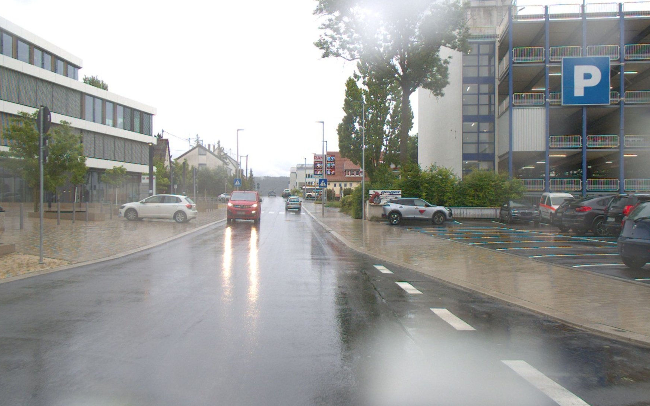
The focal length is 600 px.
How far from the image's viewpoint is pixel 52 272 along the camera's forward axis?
463 inches

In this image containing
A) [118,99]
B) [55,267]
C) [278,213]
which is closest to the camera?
[55,267]

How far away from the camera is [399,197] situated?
1410 inches

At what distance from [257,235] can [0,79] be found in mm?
37434

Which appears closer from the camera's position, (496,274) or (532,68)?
(496,274)

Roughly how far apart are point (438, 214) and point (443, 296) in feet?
86.7

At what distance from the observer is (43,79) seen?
64570 mm

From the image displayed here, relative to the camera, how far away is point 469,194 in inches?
1621

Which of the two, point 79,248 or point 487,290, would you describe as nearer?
point 487,290

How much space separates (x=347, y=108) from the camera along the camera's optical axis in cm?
5386

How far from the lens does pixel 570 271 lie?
40.7ft

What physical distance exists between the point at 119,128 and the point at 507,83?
5172 centimetres

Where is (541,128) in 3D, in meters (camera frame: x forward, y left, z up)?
(43.68, -15.91, 5.22)

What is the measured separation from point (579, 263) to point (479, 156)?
1437 inches

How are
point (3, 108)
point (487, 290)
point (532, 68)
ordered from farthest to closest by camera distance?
1. point (3, 108)
2. point (532, 68)
3. point (487, 290)

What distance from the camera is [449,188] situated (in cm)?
4091

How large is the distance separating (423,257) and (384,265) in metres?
1.94

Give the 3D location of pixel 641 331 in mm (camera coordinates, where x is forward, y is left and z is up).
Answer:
(7209, -3838, -1480)

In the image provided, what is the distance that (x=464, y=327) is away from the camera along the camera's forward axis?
7.39 meters

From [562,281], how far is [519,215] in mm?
25090

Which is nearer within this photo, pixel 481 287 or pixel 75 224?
pixel 481 287

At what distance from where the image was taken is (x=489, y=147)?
2111 inches

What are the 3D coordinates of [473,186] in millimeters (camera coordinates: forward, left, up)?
(40905, -10204, 1076)
